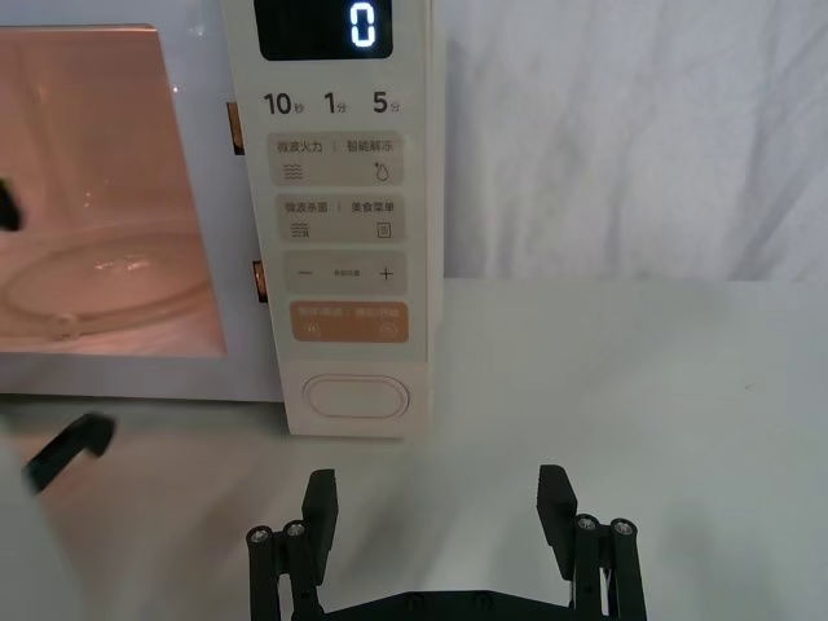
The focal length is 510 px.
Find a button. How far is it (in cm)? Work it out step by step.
Pixel: (356, 397)
Endpoints: (304, 396), (409, 396)
Span in pixels = 409 - 304 = 105 px
True span ~ 5.7 cm
Distance from the camera = focal length * true span / span in pixels = 510 * 5.7 / 105 = 27.7 cm
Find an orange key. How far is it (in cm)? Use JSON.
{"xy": [351, 322], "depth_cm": 25.3}
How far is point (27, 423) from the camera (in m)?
0.318
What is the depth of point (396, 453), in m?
0.296
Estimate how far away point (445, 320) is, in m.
0.434
